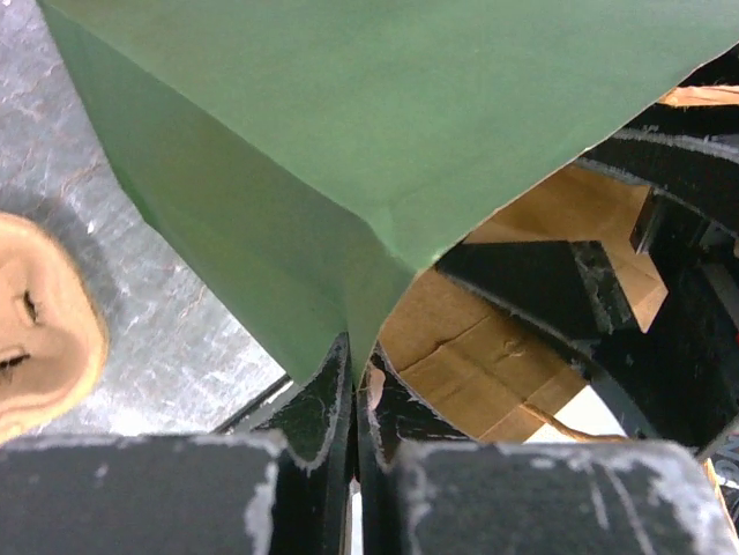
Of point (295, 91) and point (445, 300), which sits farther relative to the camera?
point (445, 300)

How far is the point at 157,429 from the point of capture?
338mm

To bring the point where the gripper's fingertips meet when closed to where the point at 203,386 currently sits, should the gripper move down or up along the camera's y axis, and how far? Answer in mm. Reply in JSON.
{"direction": "down", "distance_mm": 58}

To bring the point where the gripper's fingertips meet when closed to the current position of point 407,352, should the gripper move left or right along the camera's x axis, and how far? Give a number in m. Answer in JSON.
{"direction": "right", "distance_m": 0.020}

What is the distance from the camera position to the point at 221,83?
0.442 ft

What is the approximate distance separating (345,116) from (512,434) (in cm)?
13.4

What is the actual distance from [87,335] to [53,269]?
0.119 ft

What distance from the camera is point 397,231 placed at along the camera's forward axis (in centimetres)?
9.8

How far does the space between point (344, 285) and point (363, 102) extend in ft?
0.14

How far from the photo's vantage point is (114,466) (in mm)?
32

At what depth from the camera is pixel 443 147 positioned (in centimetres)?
11.0

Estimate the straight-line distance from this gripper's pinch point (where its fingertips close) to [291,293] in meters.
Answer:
0.02

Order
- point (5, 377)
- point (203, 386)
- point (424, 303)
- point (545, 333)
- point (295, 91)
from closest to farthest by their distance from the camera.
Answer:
point (295, 91), point (545, 333), point (424, 303), point (5, 377), point (203, 386)

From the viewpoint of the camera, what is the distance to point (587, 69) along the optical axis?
0.12 meters

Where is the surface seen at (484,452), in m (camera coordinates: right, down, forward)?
(0.008, 0.012, 0.033)

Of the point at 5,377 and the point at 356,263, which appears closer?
the point at 356,263

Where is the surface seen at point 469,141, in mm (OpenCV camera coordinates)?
(22, -30, 110)

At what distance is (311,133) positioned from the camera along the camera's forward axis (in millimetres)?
118

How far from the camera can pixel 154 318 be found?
13.11 inches

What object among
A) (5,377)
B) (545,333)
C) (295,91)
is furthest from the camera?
(5,377)

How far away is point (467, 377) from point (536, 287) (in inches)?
1.97

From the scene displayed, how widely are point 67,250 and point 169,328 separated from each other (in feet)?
0.26

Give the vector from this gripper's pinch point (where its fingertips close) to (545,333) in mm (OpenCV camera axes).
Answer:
(78, 4, 60)

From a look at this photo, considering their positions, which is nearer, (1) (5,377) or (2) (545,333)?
(2) (545,333)

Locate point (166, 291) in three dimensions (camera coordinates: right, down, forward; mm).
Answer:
(-138, 10, 336)

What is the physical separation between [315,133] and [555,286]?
0.465 ft

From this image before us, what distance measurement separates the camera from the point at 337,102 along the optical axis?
4.80 inches
